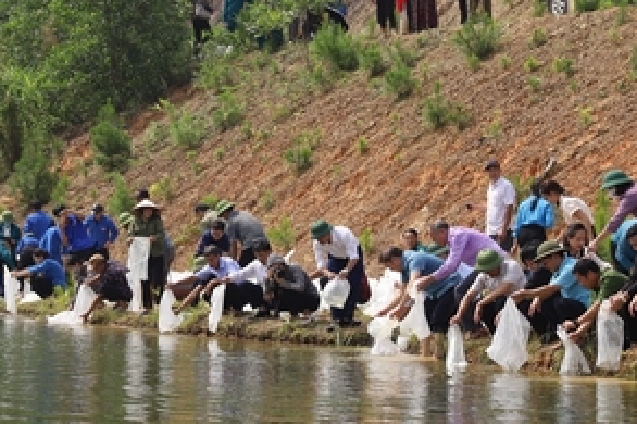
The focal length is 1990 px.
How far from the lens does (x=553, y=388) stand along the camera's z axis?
17.8 meters

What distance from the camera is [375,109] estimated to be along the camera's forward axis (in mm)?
35429

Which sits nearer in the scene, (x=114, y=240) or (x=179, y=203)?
(x=114, y=240)

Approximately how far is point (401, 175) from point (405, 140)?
1.38 metres

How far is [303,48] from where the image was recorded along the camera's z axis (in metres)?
42.2

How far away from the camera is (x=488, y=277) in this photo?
67.5ft

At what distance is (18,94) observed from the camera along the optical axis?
46.1 m

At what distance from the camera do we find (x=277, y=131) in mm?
37934

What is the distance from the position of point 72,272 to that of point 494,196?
10467mm

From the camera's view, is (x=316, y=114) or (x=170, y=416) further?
(x=316, y=114)

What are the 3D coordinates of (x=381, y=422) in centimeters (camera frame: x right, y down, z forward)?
(45, 151, 1430)

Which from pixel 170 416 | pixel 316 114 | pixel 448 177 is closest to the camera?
pixel 170 416

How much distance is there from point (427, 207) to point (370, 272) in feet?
5.31

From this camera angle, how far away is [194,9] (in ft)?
158

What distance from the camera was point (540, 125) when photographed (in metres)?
30.0

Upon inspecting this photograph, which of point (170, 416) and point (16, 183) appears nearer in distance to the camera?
point (170, 416)

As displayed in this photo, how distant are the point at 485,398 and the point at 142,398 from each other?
2.87m

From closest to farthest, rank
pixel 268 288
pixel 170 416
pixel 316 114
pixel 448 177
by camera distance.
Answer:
pixel 170 416 → pixel 268 288 → pixel 448 177 → pixel 316 114

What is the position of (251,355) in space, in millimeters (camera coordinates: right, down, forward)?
(-747, 1590, 22032)

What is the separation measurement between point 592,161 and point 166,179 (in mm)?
13567

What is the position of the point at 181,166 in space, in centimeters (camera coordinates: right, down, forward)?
(-277, -92, 4012)

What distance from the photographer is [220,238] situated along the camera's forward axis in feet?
87.0

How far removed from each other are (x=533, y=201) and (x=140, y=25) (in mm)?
25347
